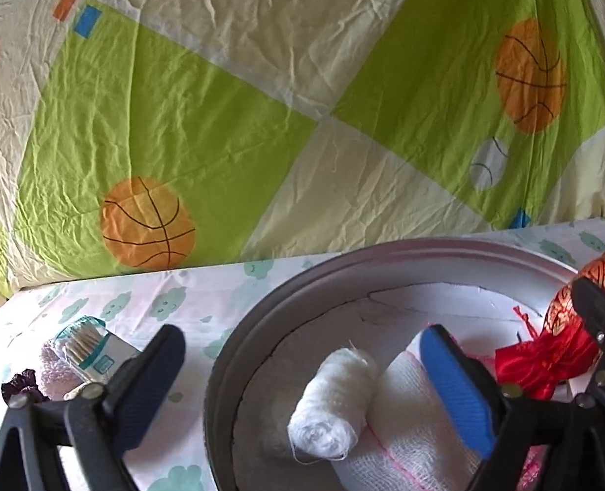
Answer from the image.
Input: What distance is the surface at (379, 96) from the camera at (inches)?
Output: 11.8 inches
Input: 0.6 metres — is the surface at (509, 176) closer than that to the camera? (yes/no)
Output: yes
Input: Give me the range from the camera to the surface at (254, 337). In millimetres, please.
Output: 202 millimetres
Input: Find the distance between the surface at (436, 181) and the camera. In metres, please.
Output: 0.349 metres
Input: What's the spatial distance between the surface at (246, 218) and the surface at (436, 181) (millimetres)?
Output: 246 millimetres
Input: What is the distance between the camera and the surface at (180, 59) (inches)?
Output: 10.2 inches
